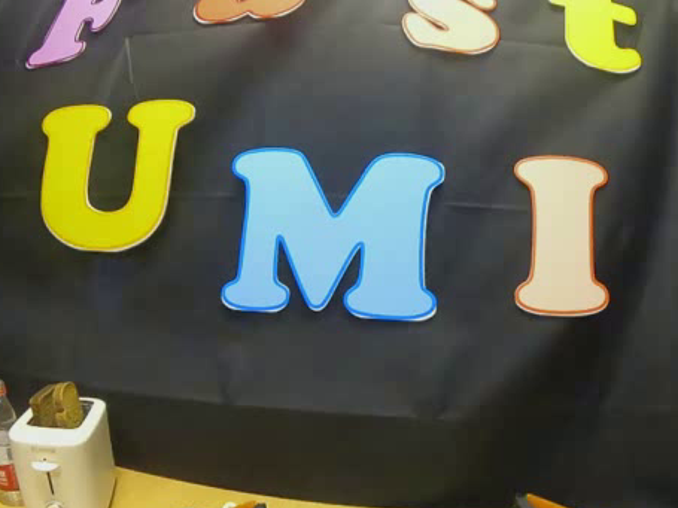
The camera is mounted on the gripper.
> Verify: the spot at (48, 99) has smaller depth from the camera than the spot at (282, 477).
[a] Yes
[b] No
[b] No
> What's the distance to the spot at (303, 350) from the camera position?
[a] 59 in
[b] 29 in
[c] 14 in
[b] 29 in
> depth of the spot at (9, 197)
[a] 32 in
[b] 18 in
[a] 32 in
> Based on this photo, what's the distance between the spot at (9, 197) and the spot at (435, 30)?
[a] 23 in
[b] 36 in
[b] 36 in
> I want to know how far the spot at (340, 251) is from the camera.
[a] 30 in
[b] 16 in
[c] 9 in
[a] 30 in
> Distance between the spot at (333, 367) and the spot at (340, 251) please
[a] 12 in
[b] 8 in
[b] 8 in
> For this image, determine the depth of the spot at (435, 30).
[a] 18 in
[b] 10 in
[c] 6 in
[d] 32 in
[d] 32 in
